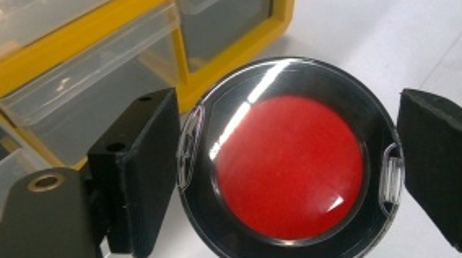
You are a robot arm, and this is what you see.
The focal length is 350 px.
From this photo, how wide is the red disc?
1.4in
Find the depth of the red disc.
3.5in
